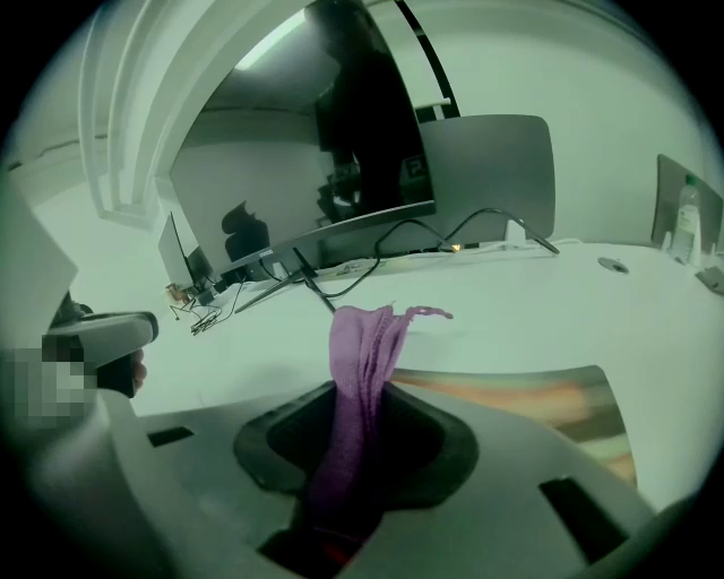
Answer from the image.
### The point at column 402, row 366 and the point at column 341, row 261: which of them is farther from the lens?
The point at column 341, row 261 is more distant.

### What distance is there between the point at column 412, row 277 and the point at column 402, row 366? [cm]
Best guess: 17.3 cm.

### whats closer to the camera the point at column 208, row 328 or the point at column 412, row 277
It's the point at column 412, row 277.

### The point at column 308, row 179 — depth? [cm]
About 20.2 cm.

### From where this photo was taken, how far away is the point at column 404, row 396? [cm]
Roughly 7.6 cm.

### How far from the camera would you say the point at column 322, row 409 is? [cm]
About 8.3 cm.

